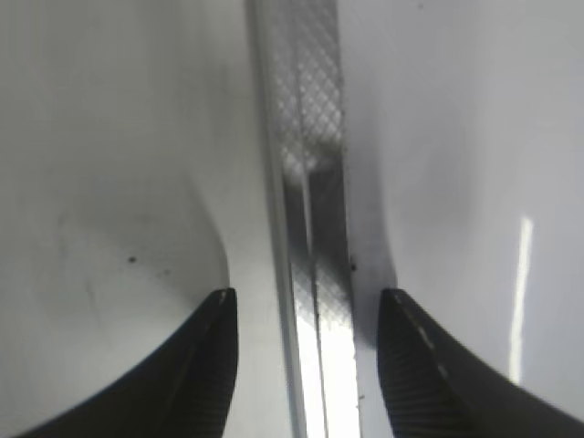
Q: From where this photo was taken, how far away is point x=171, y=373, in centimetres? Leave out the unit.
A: 7.9
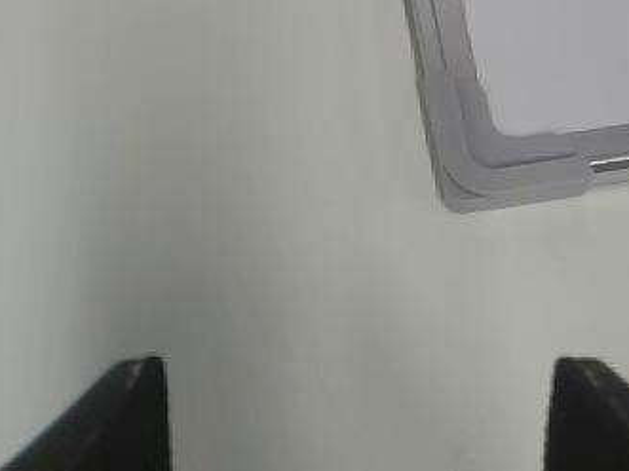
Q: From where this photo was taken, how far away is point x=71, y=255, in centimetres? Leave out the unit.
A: 32.6
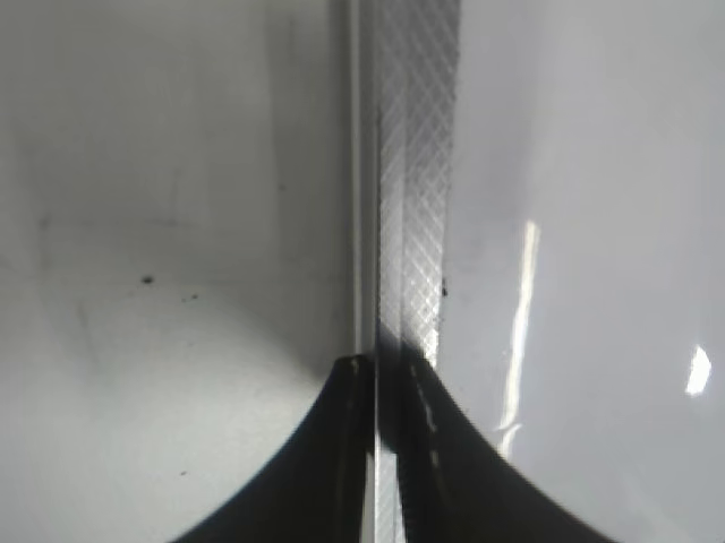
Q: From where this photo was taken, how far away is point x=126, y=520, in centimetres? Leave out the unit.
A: 11.9
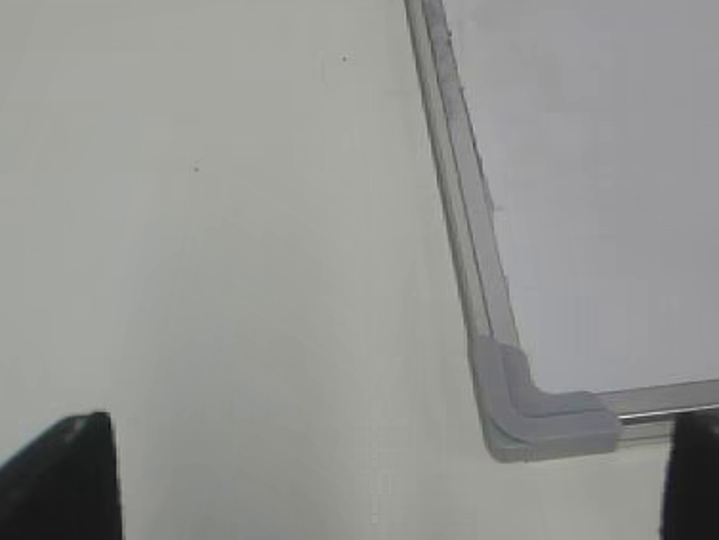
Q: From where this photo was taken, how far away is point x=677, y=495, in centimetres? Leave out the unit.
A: 11.4
